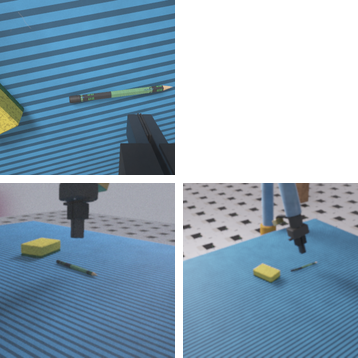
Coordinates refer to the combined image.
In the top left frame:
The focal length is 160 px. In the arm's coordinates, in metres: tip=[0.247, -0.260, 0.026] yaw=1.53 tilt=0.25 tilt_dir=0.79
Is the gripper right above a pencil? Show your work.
Pencil: at (117, 93)
Where the gripper would land: (117, 86)
Gap right in the image: about -0.002 m
Gap up in the image: about -0.006 m
Image right, in the arm's axes = (cos(yaw), sin(yaw)) = (cos(1.53), sin(1.53)) = (0.041, 0.999)
Image up, in the arm's axes = (-sin(yaw), cos(yaw)) = (-0.999, 0.041)
Move = gap right * image right + gap up * image up = -0.002 * (0.041, 0.999) + (-0.006) * (-0.999, 0.041) = (0.006, -0.002) m
Goal = tip + move = (0.247, -0.260) + (0.006, -0.002) = (0.253, -0.262) m
Length of the move = sqrt(0.006^2 + (-0.002)^2) = 0.006 m
Lined up (within 0.02 m)? 0.006 < 0.02, so yes
